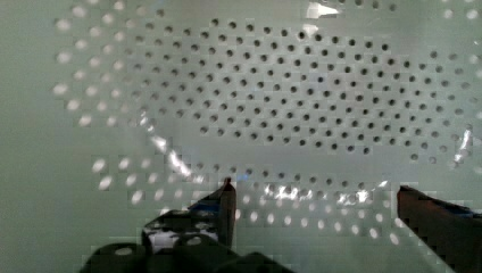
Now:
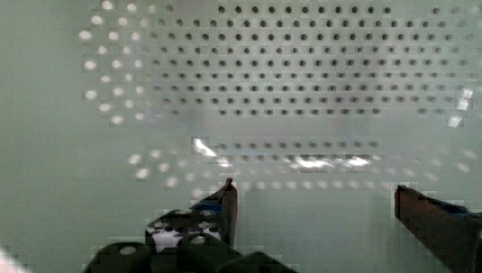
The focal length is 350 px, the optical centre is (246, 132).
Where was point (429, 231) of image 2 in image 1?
on the gripper
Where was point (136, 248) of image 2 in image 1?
on the gripper
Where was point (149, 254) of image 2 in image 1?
on the gripper
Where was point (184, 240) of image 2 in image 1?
on the gripper
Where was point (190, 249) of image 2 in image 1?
on the gripper
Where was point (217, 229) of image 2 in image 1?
on the gripper
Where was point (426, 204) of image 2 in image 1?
on the gripper
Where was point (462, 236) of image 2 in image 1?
on the gripper
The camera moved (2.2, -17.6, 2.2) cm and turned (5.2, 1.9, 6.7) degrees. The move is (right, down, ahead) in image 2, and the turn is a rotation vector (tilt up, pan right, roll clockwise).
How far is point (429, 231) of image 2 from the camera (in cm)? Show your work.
Same point in image 1: it moves with the camera, so can't triangulate
Depth by eye ~ 14.3 cm
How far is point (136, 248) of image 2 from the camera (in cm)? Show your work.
Same point in image 1: it moves with the camera, so can't triangulate
Depth by eye ~ 9.7 cm
